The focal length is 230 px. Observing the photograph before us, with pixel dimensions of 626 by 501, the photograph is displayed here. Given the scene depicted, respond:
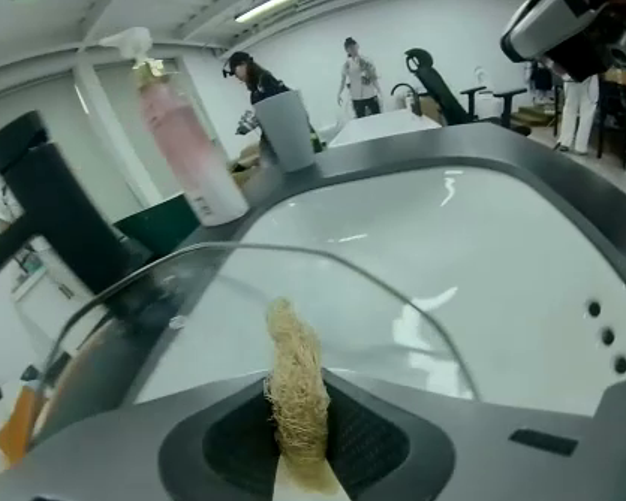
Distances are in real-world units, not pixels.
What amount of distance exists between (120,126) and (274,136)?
3039mm

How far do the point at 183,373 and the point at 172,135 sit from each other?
0.746 feet

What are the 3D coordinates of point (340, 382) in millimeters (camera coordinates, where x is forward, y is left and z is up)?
(85, -12, -54)

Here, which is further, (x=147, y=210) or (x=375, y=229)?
(x=147, y=210)

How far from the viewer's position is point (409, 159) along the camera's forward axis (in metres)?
0.263

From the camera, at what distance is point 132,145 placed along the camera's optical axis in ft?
7.293

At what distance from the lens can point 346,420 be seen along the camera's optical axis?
7.9 centimetres

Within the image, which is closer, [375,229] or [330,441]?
[330,441]

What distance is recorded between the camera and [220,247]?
8.90 inches

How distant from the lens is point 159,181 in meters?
2.607

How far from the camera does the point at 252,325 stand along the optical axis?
0.151 m

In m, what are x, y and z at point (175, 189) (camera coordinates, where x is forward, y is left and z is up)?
(2.860, 1.962, 0.901)

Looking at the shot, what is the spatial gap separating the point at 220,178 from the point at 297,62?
15.212ft

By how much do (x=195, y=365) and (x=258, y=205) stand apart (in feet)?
0.688

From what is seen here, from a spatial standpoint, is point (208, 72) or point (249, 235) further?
point (208, 72)

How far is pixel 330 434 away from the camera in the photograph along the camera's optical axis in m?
0.082

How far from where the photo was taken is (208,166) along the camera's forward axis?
23.2 cm

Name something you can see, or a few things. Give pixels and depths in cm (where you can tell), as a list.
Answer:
- black faucet (42, 208)
- pink bottle (180, 126): 19.7 cm
- white cup (286, 129): 31.0 cm
- tan loofah scrubber (295, 371): 7.9 cm
